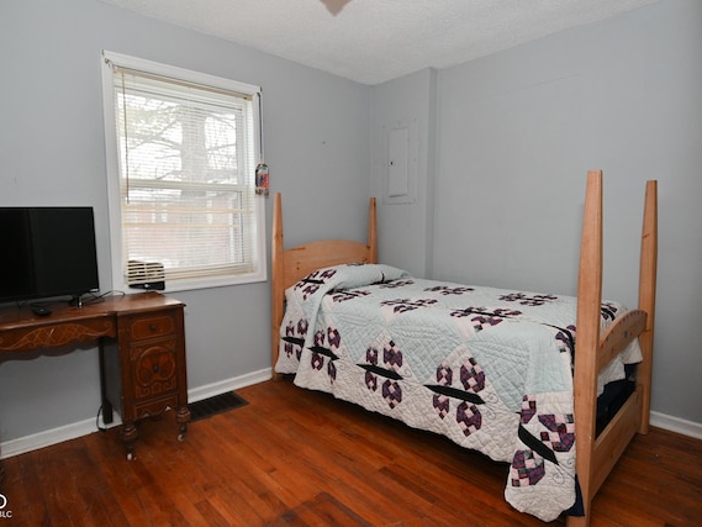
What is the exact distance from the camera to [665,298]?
247cm

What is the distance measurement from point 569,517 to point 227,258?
8.10ft

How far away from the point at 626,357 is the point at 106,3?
3.44m

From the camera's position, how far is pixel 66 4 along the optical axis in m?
2.25

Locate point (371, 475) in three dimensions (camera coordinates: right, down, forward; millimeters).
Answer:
(101, 1022, 2029)

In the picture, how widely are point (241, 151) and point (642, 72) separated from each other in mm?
2589

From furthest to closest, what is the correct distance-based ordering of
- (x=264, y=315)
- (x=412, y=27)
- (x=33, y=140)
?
(x=264, y=315), (x=412, y=27), (x=33, y=140)

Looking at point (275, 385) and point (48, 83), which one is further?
point (275, 385)

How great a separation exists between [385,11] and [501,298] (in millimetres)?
1877

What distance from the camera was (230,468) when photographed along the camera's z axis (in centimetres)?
209

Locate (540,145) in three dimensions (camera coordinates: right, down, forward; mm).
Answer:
(1315, -819, 2910)

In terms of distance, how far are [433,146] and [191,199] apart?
196 cm

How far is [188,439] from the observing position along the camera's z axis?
2365mm

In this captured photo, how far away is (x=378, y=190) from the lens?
389 centimetres

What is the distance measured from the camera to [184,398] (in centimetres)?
233

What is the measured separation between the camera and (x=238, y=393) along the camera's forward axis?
118 inches

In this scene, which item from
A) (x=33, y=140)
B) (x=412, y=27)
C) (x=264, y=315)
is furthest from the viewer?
(x=264, y=315)

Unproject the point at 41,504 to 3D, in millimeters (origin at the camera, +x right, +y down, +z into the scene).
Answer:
(-1335, 1037, 1823)

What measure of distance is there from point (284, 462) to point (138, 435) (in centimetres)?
92

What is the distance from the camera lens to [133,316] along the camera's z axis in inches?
83.2

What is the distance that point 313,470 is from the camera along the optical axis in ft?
6.80

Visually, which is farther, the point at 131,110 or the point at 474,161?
the point at 474,161
